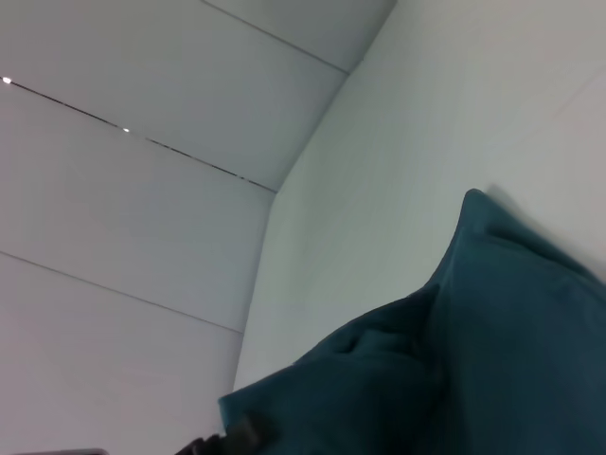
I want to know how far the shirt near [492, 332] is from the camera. Close to 37.3 cm.
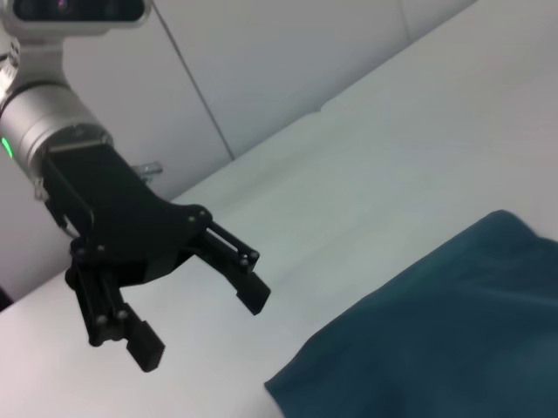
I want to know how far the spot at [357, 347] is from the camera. Close to 41.8 cm.
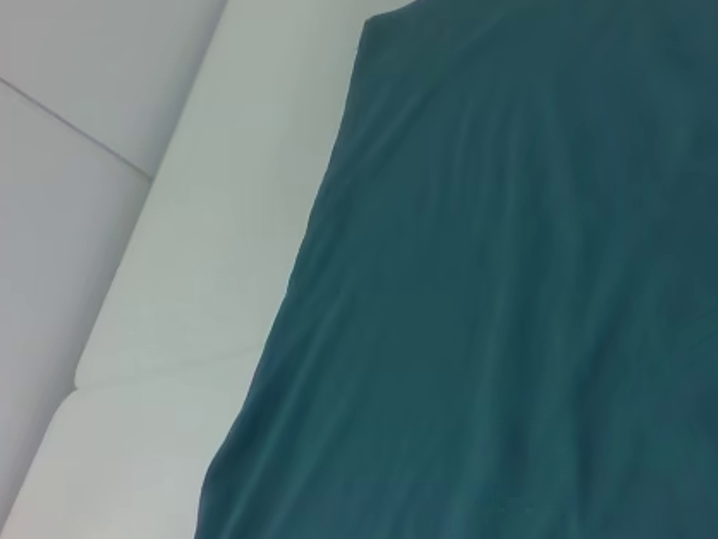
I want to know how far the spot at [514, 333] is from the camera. Close to 48.8 cm.
